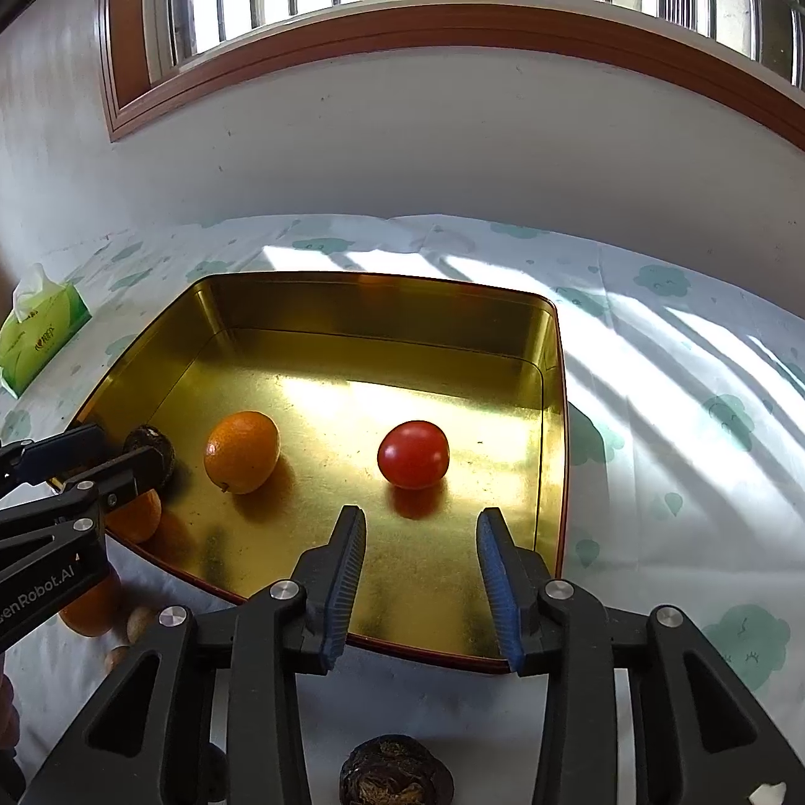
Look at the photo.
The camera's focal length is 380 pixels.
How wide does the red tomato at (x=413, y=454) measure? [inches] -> About 1.2 inches.
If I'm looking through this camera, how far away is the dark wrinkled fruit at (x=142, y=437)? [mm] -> About 163 millimetres.
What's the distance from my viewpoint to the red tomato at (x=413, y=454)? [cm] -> About 15.6 centimetres.
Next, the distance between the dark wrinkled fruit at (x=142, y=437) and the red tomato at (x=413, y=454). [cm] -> About 14.5 centimetres.
